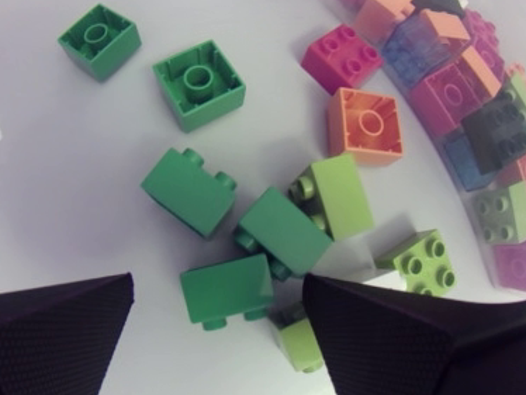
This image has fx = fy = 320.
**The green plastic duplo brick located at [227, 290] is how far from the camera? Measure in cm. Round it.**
11

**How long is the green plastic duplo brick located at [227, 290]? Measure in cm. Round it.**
3

